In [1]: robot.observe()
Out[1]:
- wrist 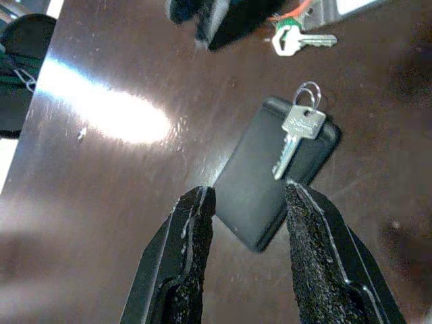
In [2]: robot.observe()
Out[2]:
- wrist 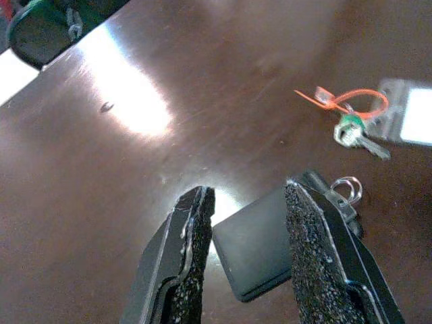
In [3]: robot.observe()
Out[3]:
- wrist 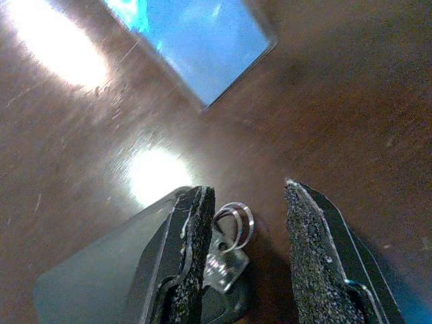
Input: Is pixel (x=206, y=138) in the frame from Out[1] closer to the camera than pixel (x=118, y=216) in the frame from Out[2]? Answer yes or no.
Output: Yes.
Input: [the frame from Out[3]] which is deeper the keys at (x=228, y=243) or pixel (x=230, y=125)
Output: pixel (x=230, y=125)
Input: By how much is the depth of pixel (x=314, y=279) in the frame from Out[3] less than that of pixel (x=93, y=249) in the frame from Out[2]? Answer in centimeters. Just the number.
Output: 19.7
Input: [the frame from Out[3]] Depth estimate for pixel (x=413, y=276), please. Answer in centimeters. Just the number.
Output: 9.8
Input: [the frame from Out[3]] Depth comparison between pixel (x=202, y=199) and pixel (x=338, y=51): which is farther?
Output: pixel (x=338, y=51)
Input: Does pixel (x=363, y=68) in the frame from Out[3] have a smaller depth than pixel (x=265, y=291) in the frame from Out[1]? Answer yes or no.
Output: Yes.
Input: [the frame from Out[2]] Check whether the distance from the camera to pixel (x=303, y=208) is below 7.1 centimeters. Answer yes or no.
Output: No.
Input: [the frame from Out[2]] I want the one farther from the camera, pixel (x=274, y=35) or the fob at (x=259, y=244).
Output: pixel (x=274, y=35)
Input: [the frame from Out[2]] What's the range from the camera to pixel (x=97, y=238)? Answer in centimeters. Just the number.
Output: 27.8
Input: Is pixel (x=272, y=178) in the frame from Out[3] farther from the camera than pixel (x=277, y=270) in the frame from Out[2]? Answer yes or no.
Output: No.
